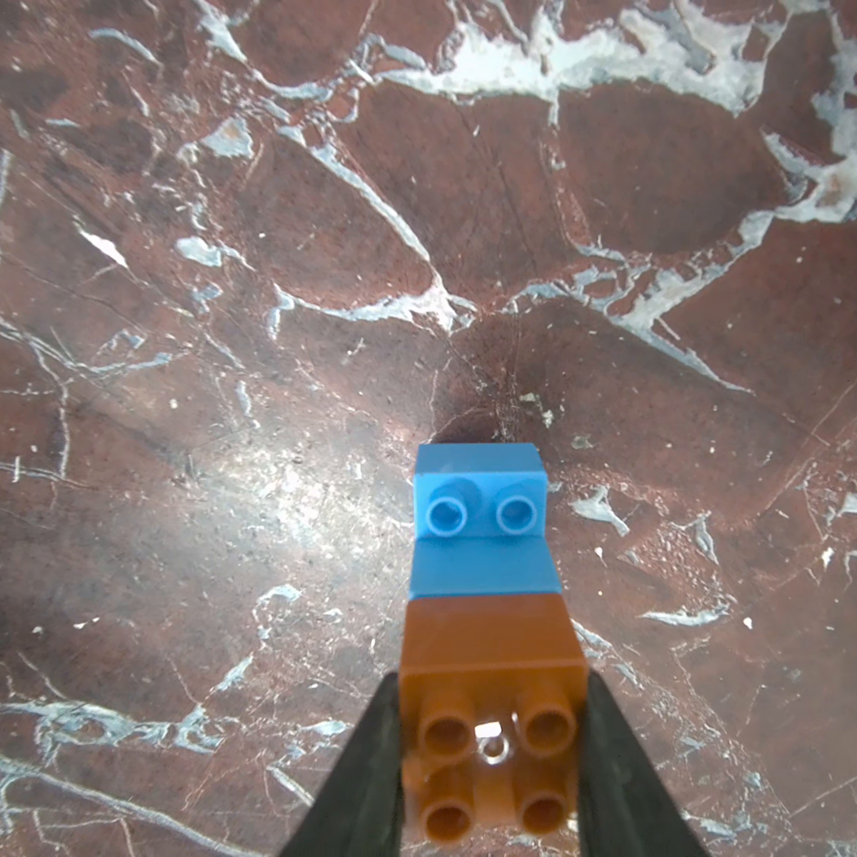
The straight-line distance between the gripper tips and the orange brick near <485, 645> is 2 cm.
